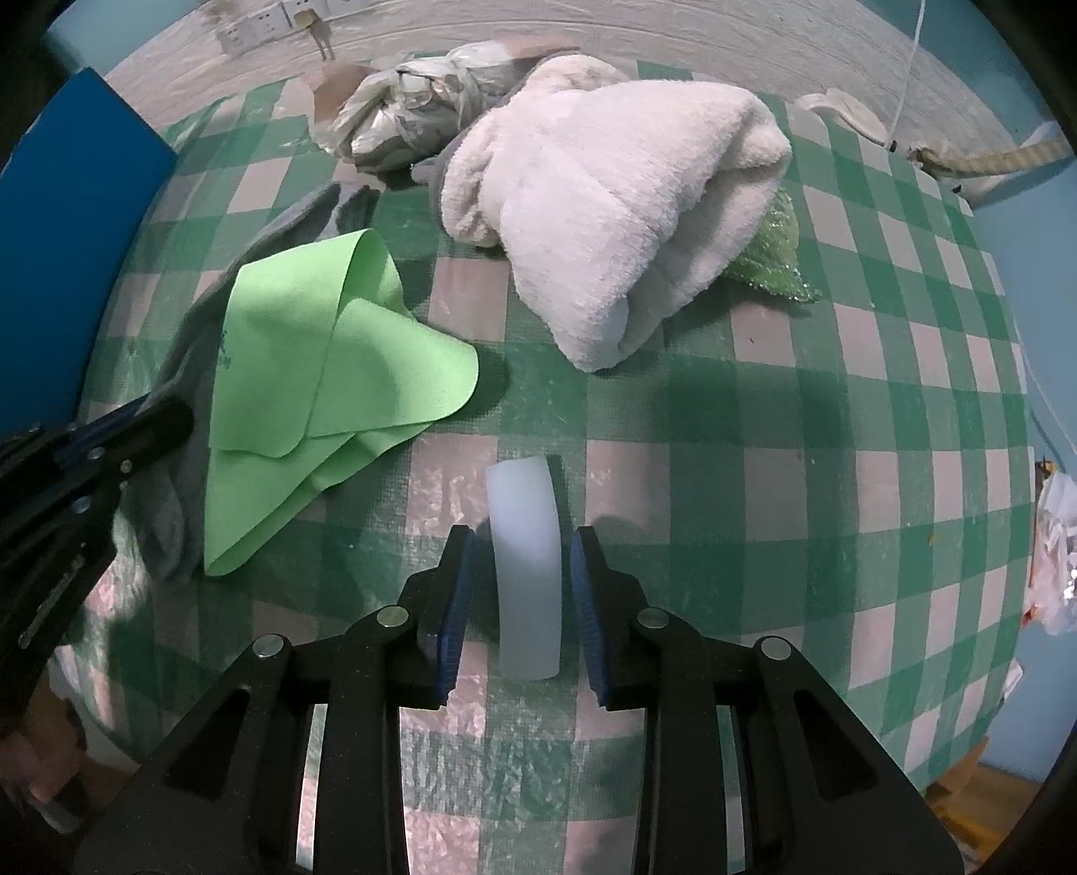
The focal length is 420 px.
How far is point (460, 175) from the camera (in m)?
0.111
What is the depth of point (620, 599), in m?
0.086
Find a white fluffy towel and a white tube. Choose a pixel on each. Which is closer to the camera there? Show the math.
White fluffy towel: at (618, 192), depth ≈ 7.3 cm
White tube: at (525, 530), depth ≈ 12.5 cm
Compare the depths: 7.3 < 12.5
Closer: white fluffy towel
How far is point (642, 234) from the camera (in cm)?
7.7
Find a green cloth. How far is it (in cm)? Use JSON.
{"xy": [330, 375], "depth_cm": 12.0}
